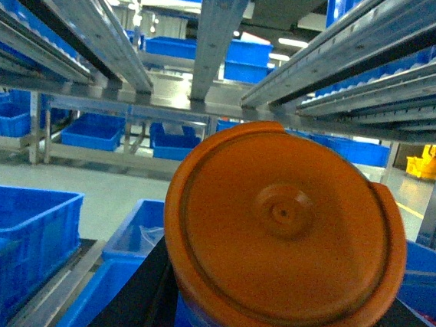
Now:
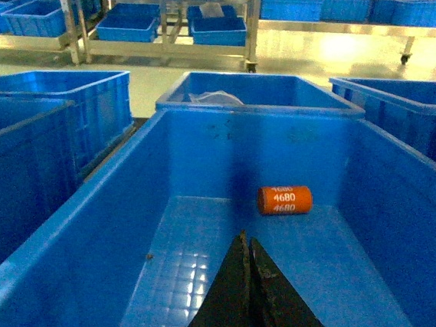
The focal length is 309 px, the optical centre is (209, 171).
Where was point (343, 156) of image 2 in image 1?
hidden
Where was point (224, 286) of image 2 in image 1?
on the gripper
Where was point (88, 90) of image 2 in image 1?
[35, 223]
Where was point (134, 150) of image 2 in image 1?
out of view
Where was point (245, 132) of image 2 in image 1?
hidden
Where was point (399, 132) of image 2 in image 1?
hidden
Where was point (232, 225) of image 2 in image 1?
out of view
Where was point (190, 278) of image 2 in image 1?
out of view
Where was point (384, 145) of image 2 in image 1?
hidden
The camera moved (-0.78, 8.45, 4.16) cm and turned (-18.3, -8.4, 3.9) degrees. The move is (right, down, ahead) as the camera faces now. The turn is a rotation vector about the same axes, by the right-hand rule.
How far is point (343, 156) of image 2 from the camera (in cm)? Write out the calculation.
Match in image 1: hidden, so can't triangulate
Depth ≈ 48.7 cm
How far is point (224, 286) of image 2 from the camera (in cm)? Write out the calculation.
Match in image 1: it moves with the camera, so can't triangulate
Depth ≈ 7.4 cm
